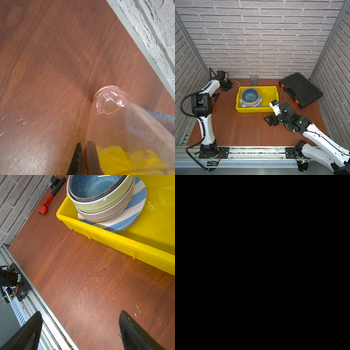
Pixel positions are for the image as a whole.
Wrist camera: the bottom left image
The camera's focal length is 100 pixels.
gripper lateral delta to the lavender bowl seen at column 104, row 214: right by 6.2 cm
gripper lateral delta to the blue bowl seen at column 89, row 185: right by 3.0 cm
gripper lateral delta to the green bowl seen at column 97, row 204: right by 3.8 cm
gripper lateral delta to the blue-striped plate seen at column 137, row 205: right by 15.4 cm
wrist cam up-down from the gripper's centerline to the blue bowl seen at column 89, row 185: up by 13.8 cm
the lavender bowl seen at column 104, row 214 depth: 23.3 cm
